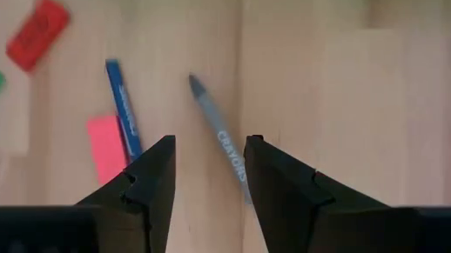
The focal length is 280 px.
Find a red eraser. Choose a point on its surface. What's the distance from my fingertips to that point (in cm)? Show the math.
Where the fingertips would meet: pixel (214, 146), depth ≈ 10.9 cm
Red eraser: pixel (46, 23), depth ≈ 18.1 cm
Ahead = object depth − fingertip depth = 18.1 − 10.9 = 7.2 cm
Right of the fingertips ≈ -10.1 cm
Down from the fingertips ≈ -6.7 cm
Distance = √(ahead² + right² + down²) = √(7.2² + (-10.1)² + (-6.7)²) = 14.1 cm
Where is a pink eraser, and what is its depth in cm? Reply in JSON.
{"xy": [103, 126], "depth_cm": 17.8}
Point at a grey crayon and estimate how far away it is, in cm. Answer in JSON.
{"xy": [201, 96], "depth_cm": 17.2}
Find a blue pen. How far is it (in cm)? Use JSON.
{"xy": [112, 64], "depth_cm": 17.6}
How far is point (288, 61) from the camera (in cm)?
16.7
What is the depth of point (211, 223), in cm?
17.0
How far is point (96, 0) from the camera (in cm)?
18.4
